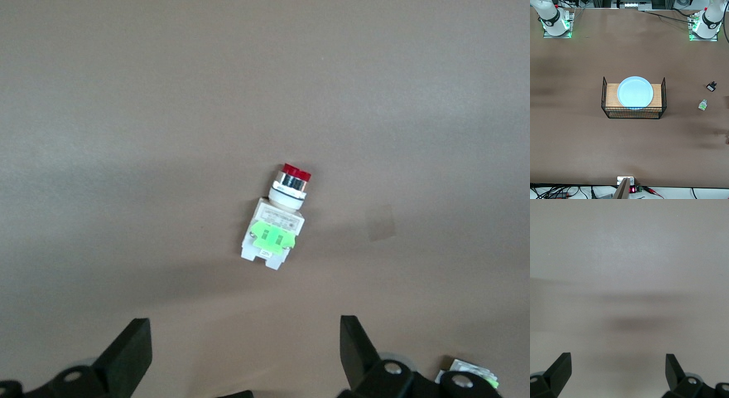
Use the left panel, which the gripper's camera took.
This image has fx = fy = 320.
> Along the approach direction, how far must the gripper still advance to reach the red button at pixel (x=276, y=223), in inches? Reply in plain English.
In the gripper's forward direction, the gap from the tips to the red button at pixel (x=276, y=223) measures 3.5 in.
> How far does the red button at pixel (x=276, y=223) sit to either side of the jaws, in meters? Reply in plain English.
The left/right displacement of the red button at pixel (x=276, y=223) relative to the tool tip is 0.017 m right.
